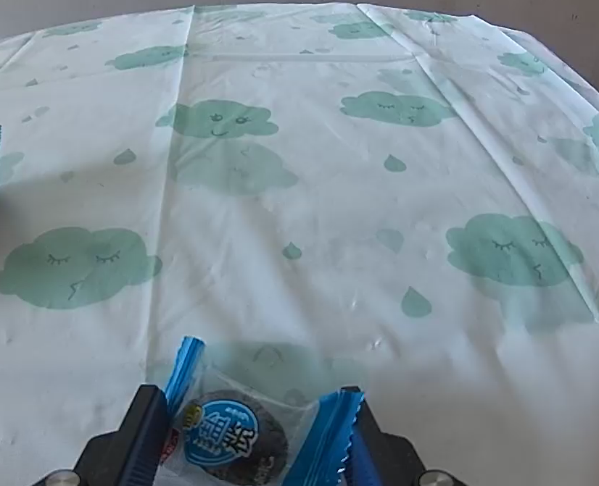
camera distance difference point <324, 9> vs point <226, 185> - 21.7 centimetres
camera-to-blue-ended packet @ <235, 442> distance - 10.3 centimetres
point <251, 255> distance to camera - 16.9 centimetres
camera depth of point <1, 372> - 12.4 centimetres
point <582, 243> z distance from camera - 18.8 centimetres
sensor-to-point <383, 145> distance - 23.0 centimetres
Euclidean point <324, 9>–the blue-ended packet @ <235, 442> - 42.9 centimetres
point <152, 93> camera distance - 26.3 centimetres
